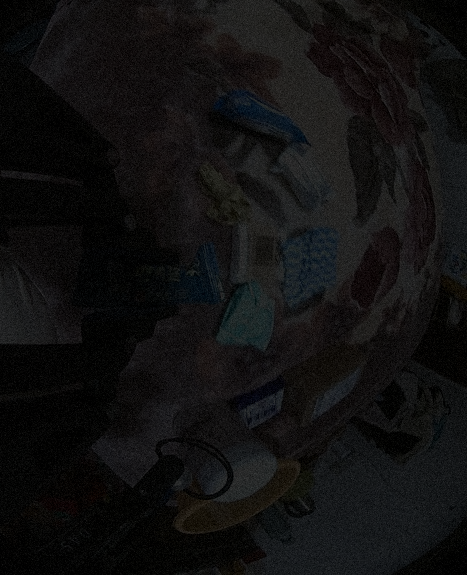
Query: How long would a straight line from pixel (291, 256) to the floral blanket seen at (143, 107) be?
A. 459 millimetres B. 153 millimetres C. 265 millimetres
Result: C
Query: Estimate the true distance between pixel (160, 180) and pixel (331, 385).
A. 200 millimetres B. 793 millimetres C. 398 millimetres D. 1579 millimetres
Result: C
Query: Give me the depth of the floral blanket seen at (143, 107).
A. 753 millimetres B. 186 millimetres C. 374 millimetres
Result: B
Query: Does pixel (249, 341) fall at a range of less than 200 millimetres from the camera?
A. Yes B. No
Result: B
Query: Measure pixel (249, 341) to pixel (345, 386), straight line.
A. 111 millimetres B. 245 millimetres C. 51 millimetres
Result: B
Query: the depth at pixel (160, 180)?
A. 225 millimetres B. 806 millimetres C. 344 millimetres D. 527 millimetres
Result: A
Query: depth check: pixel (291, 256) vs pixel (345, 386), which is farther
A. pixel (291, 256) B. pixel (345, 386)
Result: B
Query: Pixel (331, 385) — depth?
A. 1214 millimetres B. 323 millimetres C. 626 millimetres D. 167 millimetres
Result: B
